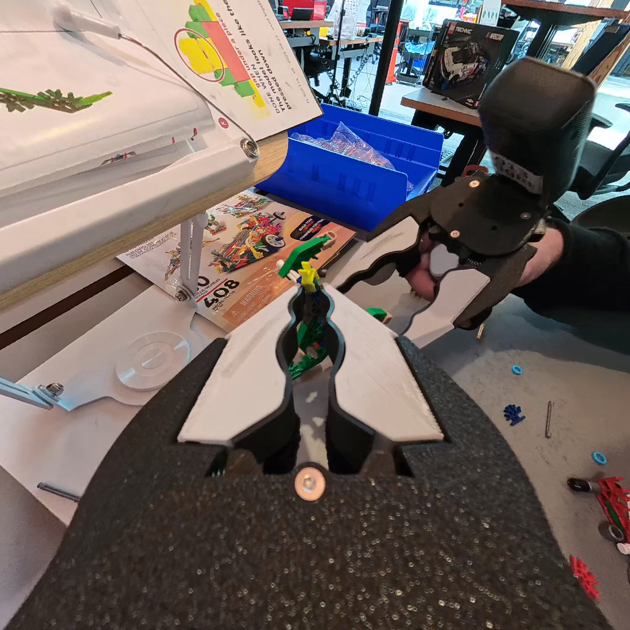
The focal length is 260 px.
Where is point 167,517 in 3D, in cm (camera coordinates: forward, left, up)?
(4.7, 2.6, -3.6)

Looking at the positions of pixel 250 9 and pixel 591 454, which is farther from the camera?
pixel 591 454

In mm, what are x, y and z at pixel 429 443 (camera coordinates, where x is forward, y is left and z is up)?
(62, -27, -30)

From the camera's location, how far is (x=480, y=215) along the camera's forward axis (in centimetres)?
19.2

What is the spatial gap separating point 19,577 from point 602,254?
0.489 meters

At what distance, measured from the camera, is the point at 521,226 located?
0.590 ft

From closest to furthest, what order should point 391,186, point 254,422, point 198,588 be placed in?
point 198,588, point 254,422, point 391,186

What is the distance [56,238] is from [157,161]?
66 mm

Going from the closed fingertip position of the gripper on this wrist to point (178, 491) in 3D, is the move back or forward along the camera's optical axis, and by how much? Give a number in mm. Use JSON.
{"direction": "back", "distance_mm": 98}

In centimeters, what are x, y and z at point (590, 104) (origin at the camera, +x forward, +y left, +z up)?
(11.5, -11.9, 9.1)

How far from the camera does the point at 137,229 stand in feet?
0.434

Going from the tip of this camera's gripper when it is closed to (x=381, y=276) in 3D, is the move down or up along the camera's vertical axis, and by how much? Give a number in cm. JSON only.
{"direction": "up", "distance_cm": 2.1}

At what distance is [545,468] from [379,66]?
1.506 meters

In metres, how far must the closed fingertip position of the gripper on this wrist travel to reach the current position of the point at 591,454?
0.296

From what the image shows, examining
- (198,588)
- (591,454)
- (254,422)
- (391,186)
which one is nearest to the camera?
(198,588)

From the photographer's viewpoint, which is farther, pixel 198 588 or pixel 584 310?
pixel 584 310

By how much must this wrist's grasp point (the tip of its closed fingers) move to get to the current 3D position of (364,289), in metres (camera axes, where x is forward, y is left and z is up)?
(0.195, -0.065, 0.018)

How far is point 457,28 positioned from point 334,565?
1.979m

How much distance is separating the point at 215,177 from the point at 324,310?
0.096m

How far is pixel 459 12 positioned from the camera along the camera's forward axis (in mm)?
4220

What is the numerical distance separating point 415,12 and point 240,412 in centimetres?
650.8

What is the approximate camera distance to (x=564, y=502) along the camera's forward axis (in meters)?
0.211

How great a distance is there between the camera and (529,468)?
8.84 inches

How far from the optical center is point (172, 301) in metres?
0.300

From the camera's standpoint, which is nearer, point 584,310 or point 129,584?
point 129,584

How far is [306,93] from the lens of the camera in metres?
0.222

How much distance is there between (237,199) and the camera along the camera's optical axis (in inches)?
17.72
